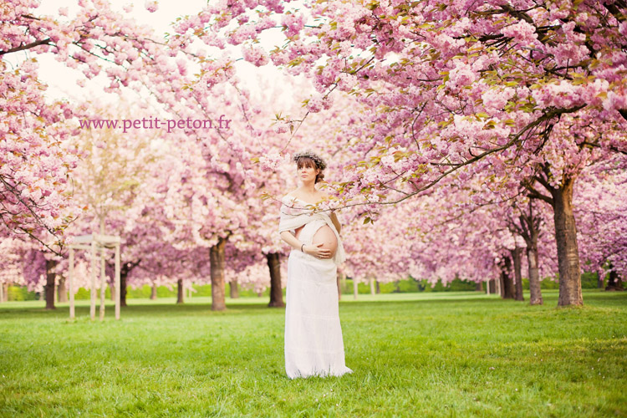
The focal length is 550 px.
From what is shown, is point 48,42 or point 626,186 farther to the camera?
point 626,186

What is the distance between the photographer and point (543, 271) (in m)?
32.6

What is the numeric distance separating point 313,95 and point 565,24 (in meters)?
2.62

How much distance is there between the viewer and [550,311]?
14438mm

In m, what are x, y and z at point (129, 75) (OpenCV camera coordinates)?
(-2.92, -2.12, 8.78)

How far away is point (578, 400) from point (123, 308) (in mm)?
27755

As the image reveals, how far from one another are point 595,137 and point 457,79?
732cm

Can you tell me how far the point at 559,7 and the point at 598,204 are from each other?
21.2 metres

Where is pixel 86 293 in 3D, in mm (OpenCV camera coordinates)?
(-22951, 8496, 55781)

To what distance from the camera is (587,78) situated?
12.0ft

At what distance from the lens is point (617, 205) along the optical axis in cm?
2195

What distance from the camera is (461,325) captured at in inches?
475

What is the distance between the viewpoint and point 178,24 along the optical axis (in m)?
7.93

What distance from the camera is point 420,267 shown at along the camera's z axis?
42.4 m

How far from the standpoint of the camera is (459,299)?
110ft

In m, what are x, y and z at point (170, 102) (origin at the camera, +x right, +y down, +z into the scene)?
(-2.34, -1.74, 8.98)

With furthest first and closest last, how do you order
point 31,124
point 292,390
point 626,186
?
1. point 626,186
2. point 31,124
3. point 292,390

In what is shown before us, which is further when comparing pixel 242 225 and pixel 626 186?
pixel 242 225

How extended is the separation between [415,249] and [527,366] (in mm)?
30071

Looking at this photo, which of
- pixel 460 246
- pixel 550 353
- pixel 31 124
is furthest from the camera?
pixel 460 246

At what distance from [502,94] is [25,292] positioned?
63117 millimetres

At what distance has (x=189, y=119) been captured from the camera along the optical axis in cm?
900

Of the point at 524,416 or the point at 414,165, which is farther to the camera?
the point at 414,165
